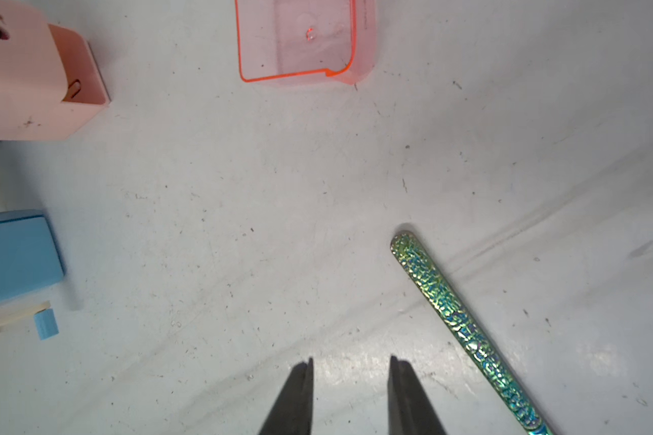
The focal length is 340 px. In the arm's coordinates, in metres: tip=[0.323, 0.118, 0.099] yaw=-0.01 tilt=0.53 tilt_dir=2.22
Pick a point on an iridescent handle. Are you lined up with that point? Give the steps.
Iridescent handle: at (410, 253)
Going straight down, the gripper lands at: (410, 283)
Offset right in the image ≈ 0.001 m
Offset up in the image ≈ 0.016 m
Image right, in the arm's axes = (cos(yaw), sin(yaw)) = (cos(-0.01), sin(-0.01)) = (1.000, -0.010)
Image up, in the arm's axes = (-sin(yaw), cos(yaw)) = (0.010, 1.000)
Move = offset right × image right + offset up × image up = 0.001 × (1.000, -0.010) + 0.016 × (0.010, 1.000) = (0.001, 0.016) m
Target = tip + move = (0.323, 0.118) + (0.001, 0.016) = (0.324, 0.134) m
Distance to move = √(0.001² + 0.016²) = 0.016 m
Lined up (within 0.02 m)? 0.016 < 0.02, so yes
